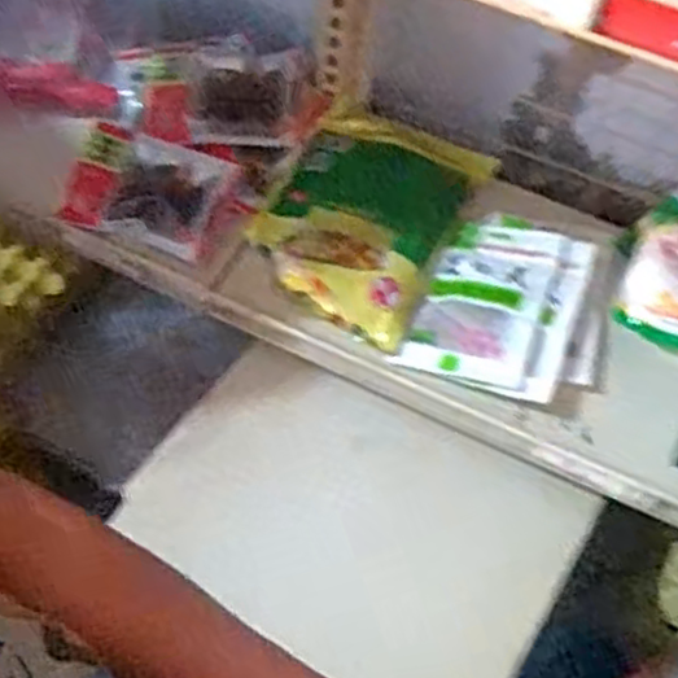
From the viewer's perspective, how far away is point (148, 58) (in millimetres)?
1029

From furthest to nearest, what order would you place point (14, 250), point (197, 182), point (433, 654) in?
1. point (14, 250)
2. point (197, 182)
3. point (433, 654)

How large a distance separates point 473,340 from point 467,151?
274mm

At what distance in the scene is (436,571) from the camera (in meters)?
0.89

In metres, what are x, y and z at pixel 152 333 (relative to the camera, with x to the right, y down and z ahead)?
(-0.273, -0.007, 1.327)

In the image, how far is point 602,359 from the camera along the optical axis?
3.036 feet

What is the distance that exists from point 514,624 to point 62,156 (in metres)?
0.70

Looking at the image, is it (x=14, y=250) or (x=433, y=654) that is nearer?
(x=433, y=654)

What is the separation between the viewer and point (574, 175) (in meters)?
1.05

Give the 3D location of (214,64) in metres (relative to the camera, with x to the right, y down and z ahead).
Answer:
(-0.140, -0.309, 1.038)

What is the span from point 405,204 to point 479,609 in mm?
483

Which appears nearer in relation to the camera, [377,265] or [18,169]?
[377,265]

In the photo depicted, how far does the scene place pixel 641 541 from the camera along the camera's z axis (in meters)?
1.18

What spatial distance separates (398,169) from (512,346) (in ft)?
0.97

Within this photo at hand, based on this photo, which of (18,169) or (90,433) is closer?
(18,169)

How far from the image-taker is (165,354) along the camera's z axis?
1336 mm

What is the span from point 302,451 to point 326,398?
0.06 metres

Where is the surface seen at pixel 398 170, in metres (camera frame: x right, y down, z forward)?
(0.070, -0.197, 1.078)

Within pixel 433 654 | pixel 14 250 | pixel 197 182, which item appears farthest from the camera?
pixel 14 250

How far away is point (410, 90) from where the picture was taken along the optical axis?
40.47 inches

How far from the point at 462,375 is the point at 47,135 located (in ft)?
1.77

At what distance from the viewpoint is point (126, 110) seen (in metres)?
1.02

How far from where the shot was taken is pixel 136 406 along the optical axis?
4.467 ft
